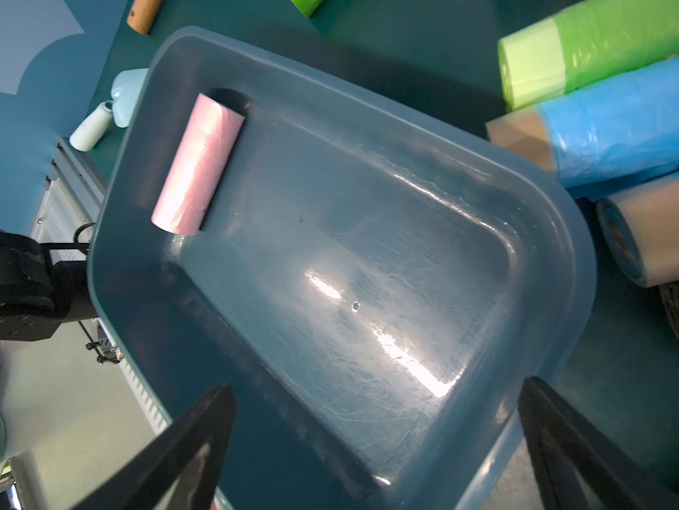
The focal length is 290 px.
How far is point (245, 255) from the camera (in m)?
0.284
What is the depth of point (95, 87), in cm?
47.2
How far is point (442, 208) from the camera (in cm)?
20.6
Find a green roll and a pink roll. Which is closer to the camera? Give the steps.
Green roll: pixel (615, 32), depth ≈ 14.2 cm
Pink roll: pixel (214, 124), depth ≈ 26.7 cm
Comparison: 14.2 < 26.7
Closer: green roll
